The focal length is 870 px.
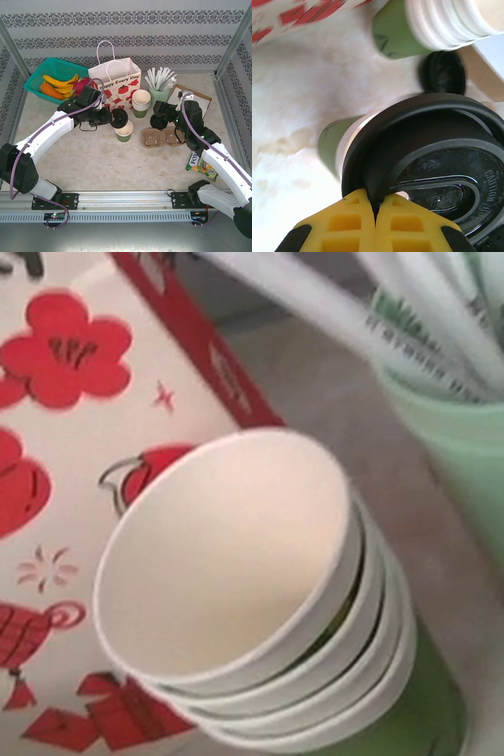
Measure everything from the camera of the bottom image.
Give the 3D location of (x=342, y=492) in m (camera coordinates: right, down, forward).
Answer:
(0.027, -0.004, 0.253)

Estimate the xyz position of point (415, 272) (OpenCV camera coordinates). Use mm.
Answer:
(55, -78, 287)

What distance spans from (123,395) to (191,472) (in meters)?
0.034

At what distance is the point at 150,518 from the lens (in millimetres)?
296

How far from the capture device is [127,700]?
1.253ft

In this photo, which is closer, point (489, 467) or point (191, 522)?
point (489, 467)

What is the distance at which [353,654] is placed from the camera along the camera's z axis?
0.261 meters

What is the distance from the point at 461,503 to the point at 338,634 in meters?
0.074

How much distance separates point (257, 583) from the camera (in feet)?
1.039

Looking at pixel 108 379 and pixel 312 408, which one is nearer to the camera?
pixel 108 379

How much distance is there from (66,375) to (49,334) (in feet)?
0.049

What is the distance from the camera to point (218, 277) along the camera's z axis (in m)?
0.612

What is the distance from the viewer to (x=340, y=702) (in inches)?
10.49

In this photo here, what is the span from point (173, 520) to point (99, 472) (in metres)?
0.030

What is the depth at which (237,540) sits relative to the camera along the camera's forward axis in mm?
308

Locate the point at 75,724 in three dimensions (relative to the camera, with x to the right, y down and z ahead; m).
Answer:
(-0.076, 0.096, 0.386)

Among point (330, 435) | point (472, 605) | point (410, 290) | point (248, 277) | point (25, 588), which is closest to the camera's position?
point (248, 277)

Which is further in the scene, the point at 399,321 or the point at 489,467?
the point at 399,321

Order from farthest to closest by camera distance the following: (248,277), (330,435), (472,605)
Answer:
(330,435), (472,605), (248,277)

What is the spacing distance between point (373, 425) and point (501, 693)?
0.181 meters

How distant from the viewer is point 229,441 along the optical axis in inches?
11.33

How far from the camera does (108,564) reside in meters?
0.285

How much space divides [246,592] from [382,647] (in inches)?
2.64
